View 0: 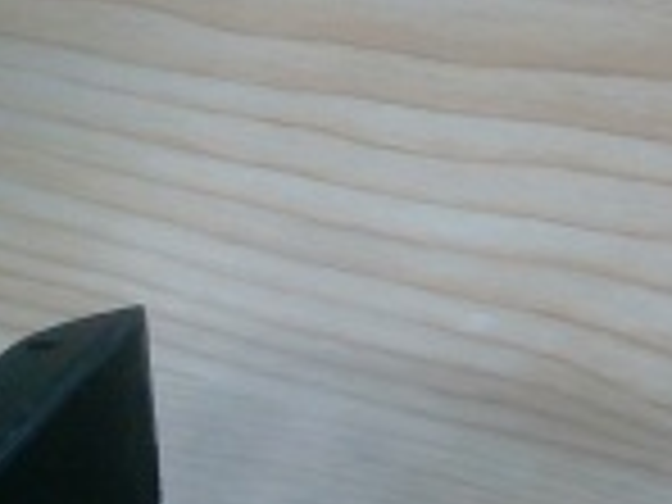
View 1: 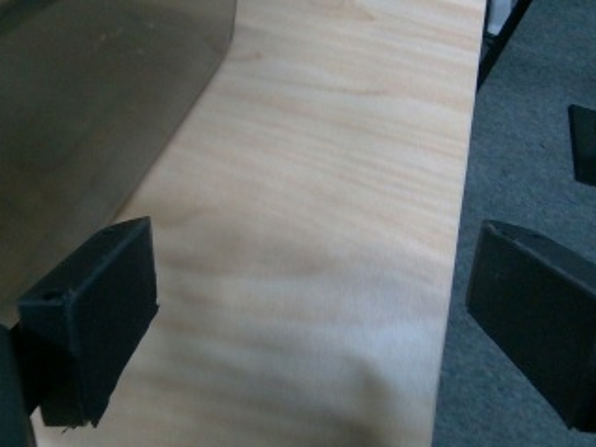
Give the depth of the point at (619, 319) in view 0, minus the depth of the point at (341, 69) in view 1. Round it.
-7 cm
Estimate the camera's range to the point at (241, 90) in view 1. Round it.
19 cm
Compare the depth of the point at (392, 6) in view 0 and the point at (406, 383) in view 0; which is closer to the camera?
The point at (406, 383) in view 0
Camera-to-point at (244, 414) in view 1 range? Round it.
11 cm
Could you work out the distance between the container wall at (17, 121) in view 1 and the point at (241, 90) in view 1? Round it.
11 cm
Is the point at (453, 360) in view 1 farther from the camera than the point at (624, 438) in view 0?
Yes
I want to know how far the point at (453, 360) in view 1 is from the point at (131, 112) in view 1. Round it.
82 cm
